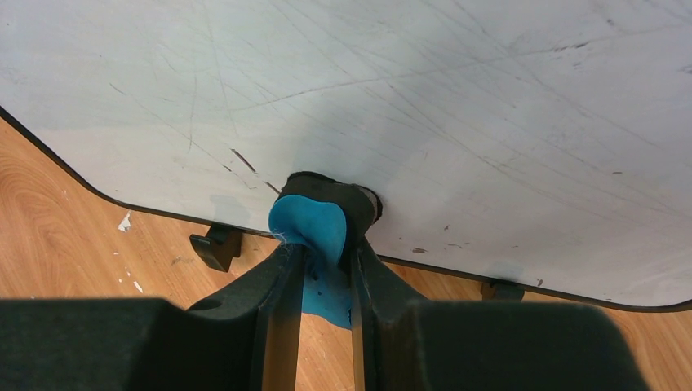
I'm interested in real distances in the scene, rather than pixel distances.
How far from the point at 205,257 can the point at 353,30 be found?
15.5 cm

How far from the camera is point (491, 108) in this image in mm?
90

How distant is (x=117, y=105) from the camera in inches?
4.92

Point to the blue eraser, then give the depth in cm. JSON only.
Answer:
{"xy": [312, 232], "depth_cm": 11.8}

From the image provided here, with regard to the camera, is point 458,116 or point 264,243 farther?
point 264,243

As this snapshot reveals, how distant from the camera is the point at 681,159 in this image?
0.293ft

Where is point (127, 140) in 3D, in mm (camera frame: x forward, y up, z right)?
(143, 22, -88)

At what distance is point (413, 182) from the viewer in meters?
0.123

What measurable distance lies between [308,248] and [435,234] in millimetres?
60

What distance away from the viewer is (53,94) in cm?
12.8

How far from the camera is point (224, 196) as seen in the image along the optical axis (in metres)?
0.166

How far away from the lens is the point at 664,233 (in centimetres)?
11.5

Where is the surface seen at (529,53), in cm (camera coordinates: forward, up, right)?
(7.6, 3.1, 4.1)

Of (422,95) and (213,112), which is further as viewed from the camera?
(213,112)

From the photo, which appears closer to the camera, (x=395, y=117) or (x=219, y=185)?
(x=395, y=117)

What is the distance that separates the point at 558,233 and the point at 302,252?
0.309ft

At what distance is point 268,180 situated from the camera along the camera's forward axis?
5.67 inches

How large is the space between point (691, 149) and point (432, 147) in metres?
0.063
